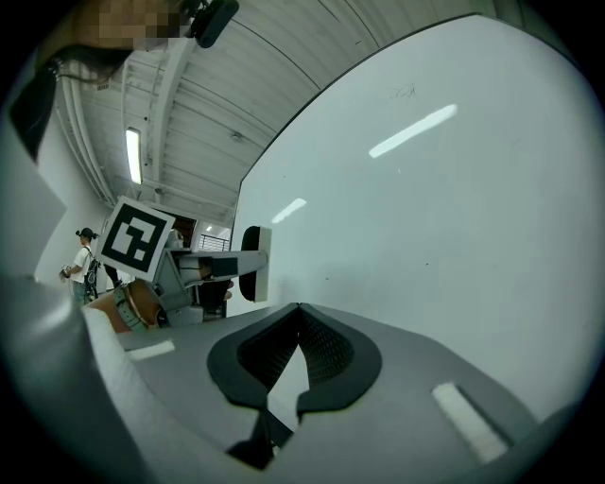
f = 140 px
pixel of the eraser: (251, 286)
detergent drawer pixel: not in this picture
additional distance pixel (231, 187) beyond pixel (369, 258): 214.9 centimeters
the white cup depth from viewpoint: not in this picture
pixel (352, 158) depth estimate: 19.8 centimeters
